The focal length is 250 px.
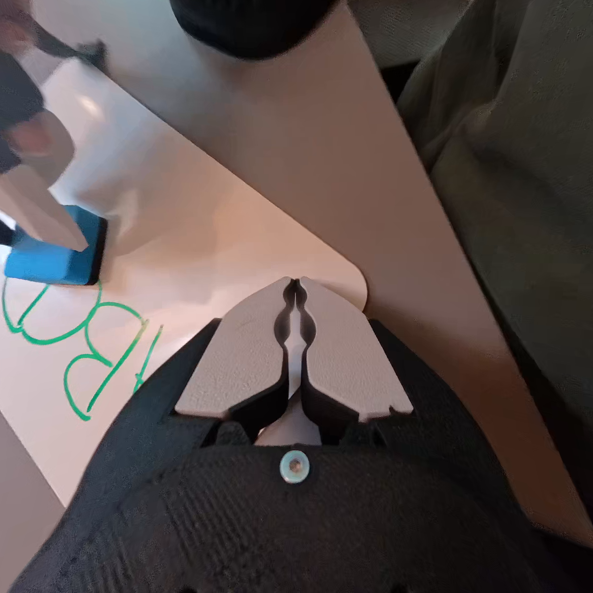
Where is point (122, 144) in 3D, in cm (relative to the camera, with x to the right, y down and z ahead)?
(-13.3, -11.6, 19.0)

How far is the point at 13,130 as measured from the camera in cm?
11.6

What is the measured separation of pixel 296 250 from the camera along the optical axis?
6.14 inches

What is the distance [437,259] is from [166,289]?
6.69 inches

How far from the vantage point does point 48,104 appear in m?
0.209

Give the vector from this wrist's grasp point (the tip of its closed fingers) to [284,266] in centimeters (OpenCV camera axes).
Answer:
(-0.7, -1.0, 1.1)

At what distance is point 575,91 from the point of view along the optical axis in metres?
0.093

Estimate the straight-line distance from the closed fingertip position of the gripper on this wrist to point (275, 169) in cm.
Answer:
8.0

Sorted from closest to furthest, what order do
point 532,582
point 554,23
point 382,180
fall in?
1. point 532,582
2. point 554,23
3. point 382,180

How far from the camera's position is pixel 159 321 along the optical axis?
16.4cm

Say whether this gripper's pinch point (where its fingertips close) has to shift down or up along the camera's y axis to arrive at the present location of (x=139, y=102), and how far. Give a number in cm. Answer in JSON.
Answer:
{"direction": "up", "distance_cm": 14.2}

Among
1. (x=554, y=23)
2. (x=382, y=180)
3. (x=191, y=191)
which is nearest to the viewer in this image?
(x=554, y=23)

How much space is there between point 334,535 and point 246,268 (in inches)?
5.40

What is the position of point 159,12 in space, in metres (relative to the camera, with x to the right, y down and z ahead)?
(-0.113, -0.233, 0.204)

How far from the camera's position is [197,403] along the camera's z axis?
0.066 metres

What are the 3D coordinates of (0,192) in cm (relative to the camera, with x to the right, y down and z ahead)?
(-13.7, -4.8, 11.5)

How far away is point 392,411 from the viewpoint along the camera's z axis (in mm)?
64

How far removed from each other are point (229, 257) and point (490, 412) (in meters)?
0.170

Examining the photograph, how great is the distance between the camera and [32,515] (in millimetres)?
161

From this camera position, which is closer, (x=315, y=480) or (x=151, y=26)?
(x=315, y=480)

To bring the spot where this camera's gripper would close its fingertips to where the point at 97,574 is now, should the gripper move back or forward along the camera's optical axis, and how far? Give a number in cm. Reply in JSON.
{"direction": "back", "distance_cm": 10.7}

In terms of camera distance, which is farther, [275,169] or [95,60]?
[95,60]

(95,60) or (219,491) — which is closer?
(219,491)

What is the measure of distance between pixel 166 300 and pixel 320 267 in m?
0.104

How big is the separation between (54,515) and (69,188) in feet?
0.745

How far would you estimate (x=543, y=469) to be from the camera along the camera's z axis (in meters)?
0.121

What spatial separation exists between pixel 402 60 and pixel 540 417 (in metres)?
0.317
